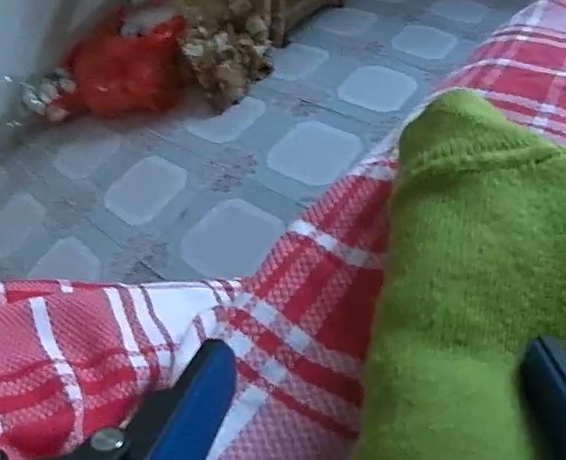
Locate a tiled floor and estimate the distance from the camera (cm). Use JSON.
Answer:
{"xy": [206, 162], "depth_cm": 106.1}

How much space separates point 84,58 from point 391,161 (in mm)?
1313

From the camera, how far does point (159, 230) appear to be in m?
0.960

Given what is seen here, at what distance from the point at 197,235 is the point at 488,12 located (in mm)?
1230

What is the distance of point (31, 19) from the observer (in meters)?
1.156

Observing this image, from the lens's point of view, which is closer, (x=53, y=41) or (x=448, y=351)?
(x=448, y=351)

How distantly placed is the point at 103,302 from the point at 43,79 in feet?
4.401

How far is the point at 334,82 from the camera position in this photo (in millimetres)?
1182

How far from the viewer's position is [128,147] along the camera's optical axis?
3.740 ft

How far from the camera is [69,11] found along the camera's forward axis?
4.084 ft

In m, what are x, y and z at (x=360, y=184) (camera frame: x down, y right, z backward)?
(-0.017, 0.030, -0.175)

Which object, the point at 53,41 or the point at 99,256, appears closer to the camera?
the point at 99,256

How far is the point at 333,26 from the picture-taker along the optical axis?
1.374 m

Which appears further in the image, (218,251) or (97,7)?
(97,7)

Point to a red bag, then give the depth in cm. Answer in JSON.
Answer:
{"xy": [123, 73], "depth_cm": 116.9}

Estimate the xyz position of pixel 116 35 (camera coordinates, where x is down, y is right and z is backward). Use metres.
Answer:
(-0.557, -0.512, -1.214)

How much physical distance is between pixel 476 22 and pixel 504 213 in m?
1.495

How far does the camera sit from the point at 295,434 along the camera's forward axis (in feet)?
0.376

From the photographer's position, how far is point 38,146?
4.018 ft
